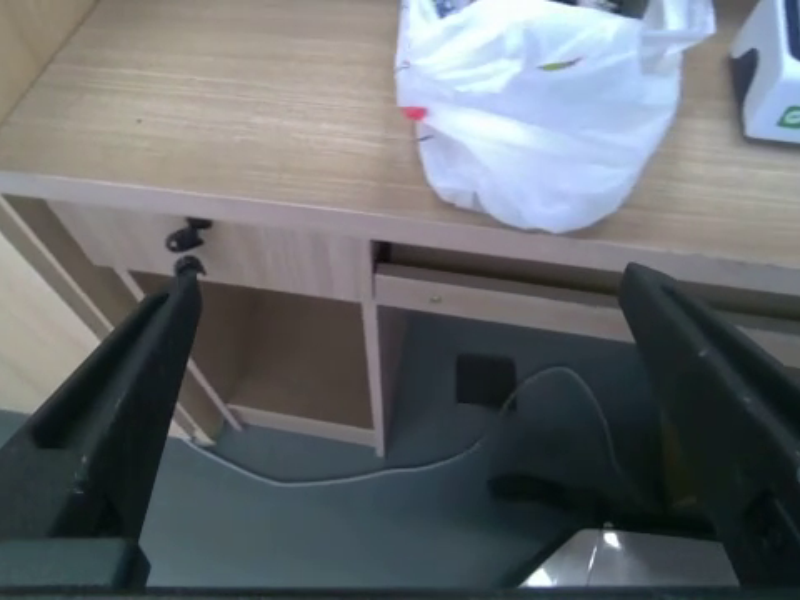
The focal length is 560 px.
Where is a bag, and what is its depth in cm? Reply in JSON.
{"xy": [540, 80], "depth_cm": 28.8}
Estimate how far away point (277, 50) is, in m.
0.49
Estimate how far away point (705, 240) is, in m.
0.36
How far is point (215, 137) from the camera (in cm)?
43.4
